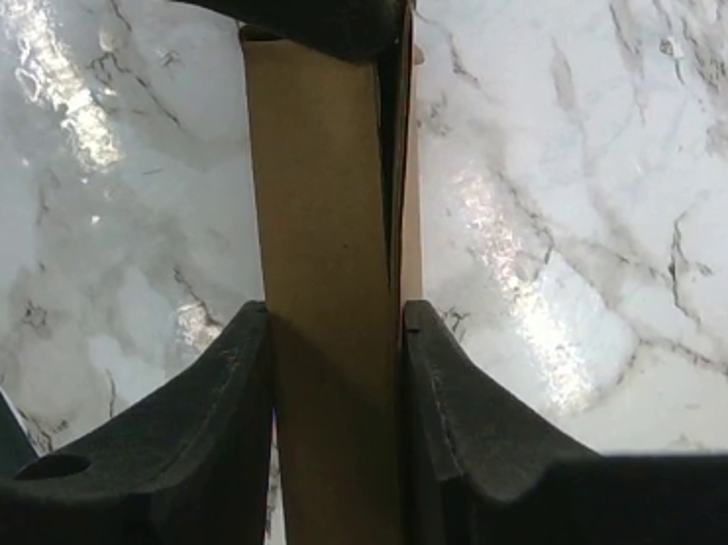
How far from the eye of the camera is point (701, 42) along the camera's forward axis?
21.5cm

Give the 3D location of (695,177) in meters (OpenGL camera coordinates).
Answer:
(0.097, 0.028, -0.223)

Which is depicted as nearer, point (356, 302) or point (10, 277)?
point (356, 302)

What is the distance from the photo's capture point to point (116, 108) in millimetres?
209

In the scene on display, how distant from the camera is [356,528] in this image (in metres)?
0.143

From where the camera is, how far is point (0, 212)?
212 millimetres

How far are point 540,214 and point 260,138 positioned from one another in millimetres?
115

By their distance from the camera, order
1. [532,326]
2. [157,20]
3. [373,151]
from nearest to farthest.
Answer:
[373,151], [157,20], [532,326]

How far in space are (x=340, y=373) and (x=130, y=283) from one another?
10.3 cm

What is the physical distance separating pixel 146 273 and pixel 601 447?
0.145 m

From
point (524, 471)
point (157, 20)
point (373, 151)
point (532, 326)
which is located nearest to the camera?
point (524, 471)

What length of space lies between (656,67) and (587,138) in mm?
28

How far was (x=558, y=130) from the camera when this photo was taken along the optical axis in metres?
0.217

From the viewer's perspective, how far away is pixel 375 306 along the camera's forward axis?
0.133 m

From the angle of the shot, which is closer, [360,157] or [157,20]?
[360,157]

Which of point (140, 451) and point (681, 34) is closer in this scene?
point (140, 451)

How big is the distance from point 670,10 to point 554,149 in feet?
0.169

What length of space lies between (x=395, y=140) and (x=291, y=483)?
6.6 centimetres

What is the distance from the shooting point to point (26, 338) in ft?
0.719

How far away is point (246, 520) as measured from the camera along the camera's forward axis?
0.339 ft

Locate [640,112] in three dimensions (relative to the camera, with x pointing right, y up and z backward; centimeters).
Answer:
(8.0, 4.6, -21.8)

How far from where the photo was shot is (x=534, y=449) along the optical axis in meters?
0.080

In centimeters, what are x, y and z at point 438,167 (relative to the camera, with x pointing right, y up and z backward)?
(2.1, 3.0, -21.7)
